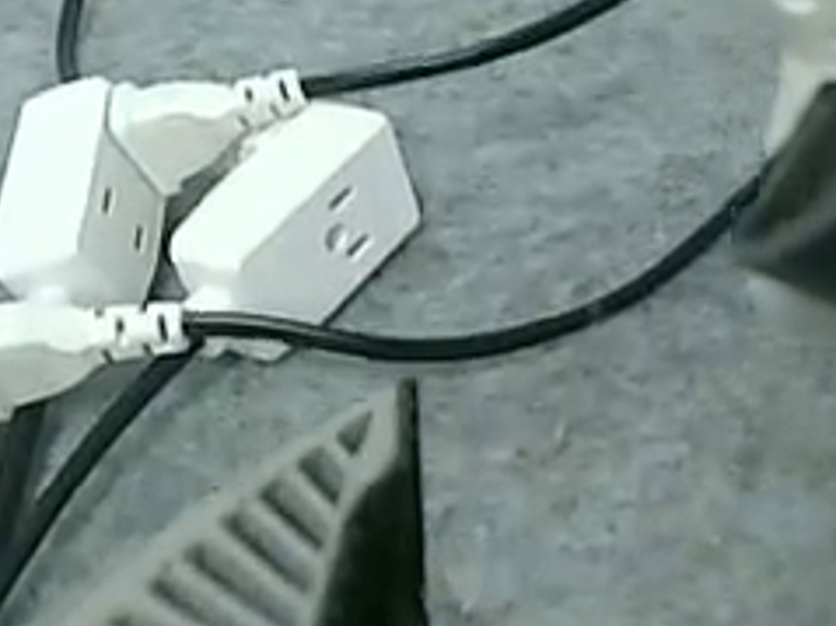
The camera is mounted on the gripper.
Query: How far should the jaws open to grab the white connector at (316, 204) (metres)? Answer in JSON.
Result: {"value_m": 0.034}
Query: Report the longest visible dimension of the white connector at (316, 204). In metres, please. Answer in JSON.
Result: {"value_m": 0.051}
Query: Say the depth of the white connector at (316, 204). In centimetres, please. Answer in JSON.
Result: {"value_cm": 30.1}
